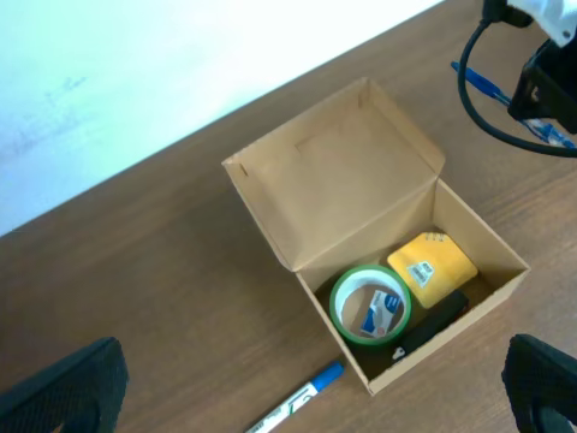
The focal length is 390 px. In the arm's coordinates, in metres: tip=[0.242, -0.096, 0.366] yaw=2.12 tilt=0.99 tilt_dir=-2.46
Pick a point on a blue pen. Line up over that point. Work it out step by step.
Blue pen: pixel (317, 384)
Spot straight below the gripper: (383, 421)
Error right in the picture: about -0.069 m
Error up in the picture: about 0.038 m
Picture right, in the arm's axes = (cos(yaw), sin(yaw)) = (cos(2.12), sin(2.12)) = (-0.522, 0.853)
Picture up, in the arm's axes = (-sin(yaw), cos(yaw)) = (-0.853, -0.522)
Move = error right * picture right + error up * picture up = -0.069 * (-0.522, 0.853) + 0.038 * (-0.853, -0.522) = (0.004, -0.079) m
Target = tip + move = (0.242, -0.096) + (0.004, -0.079) = (0.246, -0.175) m
Distance to move = sqrt(0.004^2 + (-0.079)^2) = 0.079 m
Already lined up (within 0.02 m)? 0.079 >= 0.02, so no
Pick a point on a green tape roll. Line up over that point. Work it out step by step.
Green tape roll: pixel (363, 276)
Spot straight below the gripper: (383, 421)
Error right in the picture: about -0.012 m
Error up in the picture: about 0.153 m
Picture right, in the arm's axes = (cos(yaw), sin(yaw)) = (cos(2.12), sin(2.12)) = (-0.522, 0.853)
Picture up, in the arm's axes = (-sin(yaw), cos(yaw)) = (-0.853, -0.522)
Move = error right * picture right + error up * picture up = -0.012 * (-0.522, 0.853) + 0.153 * (-0.853, -0.522) = (-0.124, -0.090) m
Target = tip + move = (0.242, -0.096) + (-0.124, -0.090) = (0.118, -0.186) m
Distance to move = sqrt((-0.124)^2 + (-0.090)^2) = 0.153 m
Already lined up (within 0.02 m)? 0.153 >= 0.02, so no
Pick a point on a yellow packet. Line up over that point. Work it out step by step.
Yellow packet: pixel (430, 262)
Spot straight below the gripper: (383, 421)
Error right in the picture: about 0.070 m
Error up in the picture: about 0.173 m
Picture right, in the arm's axes = (cos(yaw), sin(yaw)) = (cos(2.12), sin(2.12)) = (-0.522, 0.853)
Picture up, in the arm's axes = (-sin(yaw), cos(yaw)) = (-0.853, -0.522)
Move = error right * picture right + error up * picture up = 0.070 * (-0.522, 0.853) + 0.173 * (-0.853, -0.522) = (-0.184, -0.031) m
Target = tip + move = (0.242, -0.096) + (-0.184, -0.031) = (0.058, -0.127) m
Distance to move = sqrt((-0.184)^2 + (-0.031)^2) = 0.187 m
Already lined up (within 0.02 m)? 0.187 >= 0.02, so no
